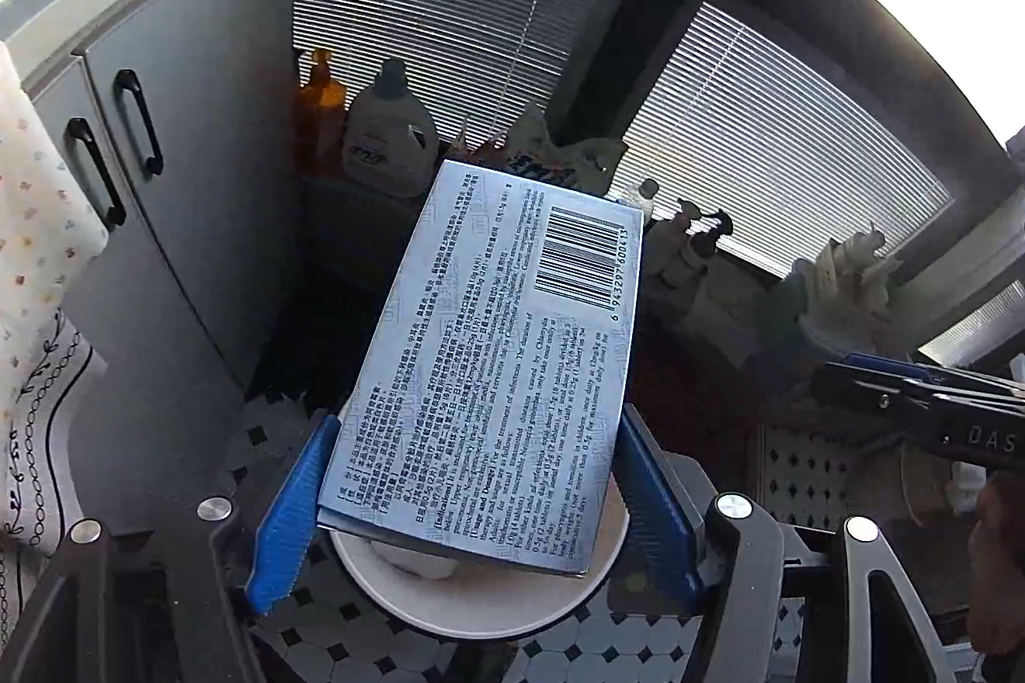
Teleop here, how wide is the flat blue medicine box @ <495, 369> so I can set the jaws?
Something like 6.2 cm.
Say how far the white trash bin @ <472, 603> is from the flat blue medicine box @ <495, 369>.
Around 35.4 cm.
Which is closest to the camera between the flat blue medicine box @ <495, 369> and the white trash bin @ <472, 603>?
Looks like the flat blue medicine box.
